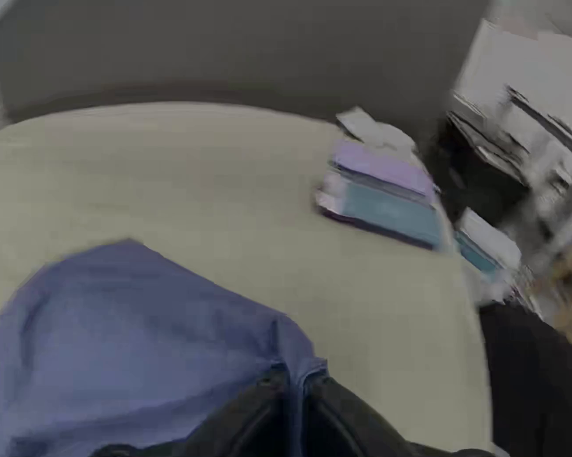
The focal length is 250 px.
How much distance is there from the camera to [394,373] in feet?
0.557

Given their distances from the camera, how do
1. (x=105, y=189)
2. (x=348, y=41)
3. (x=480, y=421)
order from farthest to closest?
(x=348, y=41), (x=105, y=189), (x=480, y=421)

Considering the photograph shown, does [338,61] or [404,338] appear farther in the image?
[338,61]

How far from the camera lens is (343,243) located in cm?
25.8

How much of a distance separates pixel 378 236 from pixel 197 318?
0.213 m

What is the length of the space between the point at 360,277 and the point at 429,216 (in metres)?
0.153

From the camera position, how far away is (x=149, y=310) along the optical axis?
0.158m

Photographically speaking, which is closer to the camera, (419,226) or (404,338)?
(404,338)

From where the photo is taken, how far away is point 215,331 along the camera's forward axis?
0.500 feet

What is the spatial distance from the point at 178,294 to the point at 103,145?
36.9cm

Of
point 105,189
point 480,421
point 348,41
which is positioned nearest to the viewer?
point 480,421

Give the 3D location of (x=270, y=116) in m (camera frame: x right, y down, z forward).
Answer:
(-0.030, -0.213, 0.448)

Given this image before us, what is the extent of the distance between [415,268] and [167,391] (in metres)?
0.261

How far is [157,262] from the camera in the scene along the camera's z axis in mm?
205

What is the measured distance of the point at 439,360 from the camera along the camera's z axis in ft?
0.591

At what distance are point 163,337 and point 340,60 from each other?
454mm

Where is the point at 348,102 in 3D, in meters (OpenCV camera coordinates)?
(0.111, -0.236, 0.419)

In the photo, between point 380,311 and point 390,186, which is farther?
point 390,186

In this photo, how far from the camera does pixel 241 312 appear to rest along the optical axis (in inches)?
6.74

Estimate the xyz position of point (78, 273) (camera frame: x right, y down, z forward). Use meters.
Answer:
(-0.188, 0.033, 0.173)

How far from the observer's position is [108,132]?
1.269 feet

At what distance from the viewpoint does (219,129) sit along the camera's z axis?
40.1 centimetres

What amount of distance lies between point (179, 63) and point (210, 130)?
0.165m
